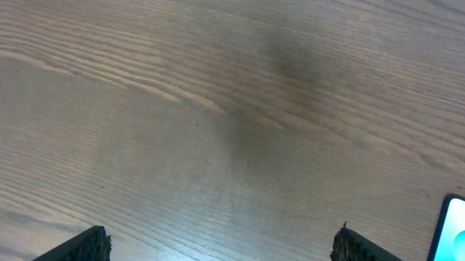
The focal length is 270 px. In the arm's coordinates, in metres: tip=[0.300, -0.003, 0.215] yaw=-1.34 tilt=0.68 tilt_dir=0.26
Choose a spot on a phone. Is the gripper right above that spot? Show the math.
Phone: pixel (455, 258)
Going straight down, the gripper lands at: (226, 218)
Error right in the image ≈ 0.250 m
Error up in the image ≈ -0.040 m
Image right, in the arm's axes = (cos(yaw), sin(yaw)) = (cos(-1.34), sin(-1.34)) = (0.229, -0.973)
Image up, in the arm's axes = (-sin(yaw), cos(yaw)) = (0.973, 0.229)
Move = error right × image right + error up × image up = 0.250 × (0.229, -0.973) + (-0.040) × (0.973, 0.229) = (0.018, -0.252) m
New position = tip + move = (0.300, -0.003) + (0.018, -0.252) = (0.318, -0.255) m
Length of the move = √(0.018² + (-0.252)²) = 0.253 m
Lined up (within 0.02 m)? 0.253 ≥ 0.02, so no
